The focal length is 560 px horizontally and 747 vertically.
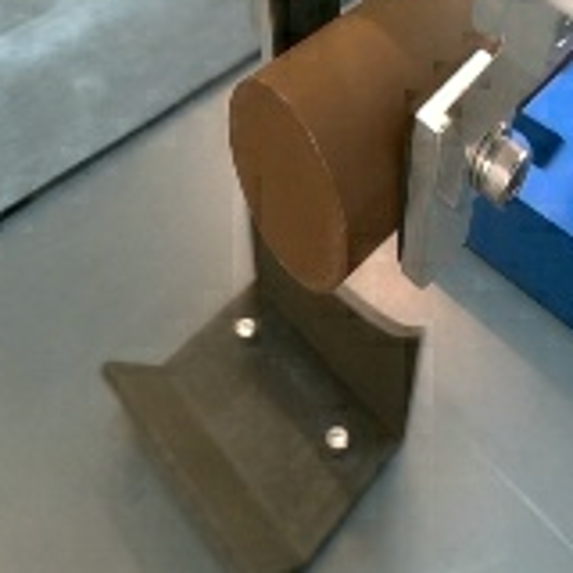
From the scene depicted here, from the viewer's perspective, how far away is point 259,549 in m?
0.25

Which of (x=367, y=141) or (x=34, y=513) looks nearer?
(x=367, y=141)

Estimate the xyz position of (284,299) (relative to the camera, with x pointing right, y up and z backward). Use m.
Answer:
(0.000, -0.006, -0.326)

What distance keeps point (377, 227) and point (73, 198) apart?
1.096ft

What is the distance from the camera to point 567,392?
30.8cm

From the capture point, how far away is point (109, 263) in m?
0.38

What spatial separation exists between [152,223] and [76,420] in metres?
0.12

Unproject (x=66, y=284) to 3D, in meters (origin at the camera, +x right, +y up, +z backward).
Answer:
(-0.139, 0.001, -0.368)

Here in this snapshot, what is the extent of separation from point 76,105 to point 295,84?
13.57 inches

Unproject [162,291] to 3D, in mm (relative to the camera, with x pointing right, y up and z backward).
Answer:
(-77, -3, -361)

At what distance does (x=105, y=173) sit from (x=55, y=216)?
4.2 cm

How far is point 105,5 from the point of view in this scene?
0.43 meters

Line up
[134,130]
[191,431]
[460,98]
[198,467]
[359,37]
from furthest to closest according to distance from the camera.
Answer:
[134,130] > [191,431] > [198,467] > [359,37] > [460,98]

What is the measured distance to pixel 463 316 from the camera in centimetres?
33.9

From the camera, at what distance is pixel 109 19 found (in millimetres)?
430

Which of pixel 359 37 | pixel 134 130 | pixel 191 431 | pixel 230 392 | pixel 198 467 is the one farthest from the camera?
pixel 134 130

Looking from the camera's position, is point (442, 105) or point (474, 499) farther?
point (474, 499)

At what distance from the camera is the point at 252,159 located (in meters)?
0.13

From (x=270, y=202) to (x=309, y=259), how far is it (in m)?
0.01

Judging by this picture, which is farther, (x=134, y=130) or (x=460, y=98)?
(x=134, y=130)

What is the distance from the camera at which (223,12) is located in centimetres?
46.9

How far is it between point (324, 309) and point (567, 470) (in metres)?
0.15

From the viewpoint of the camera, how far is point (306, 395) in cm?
31.0
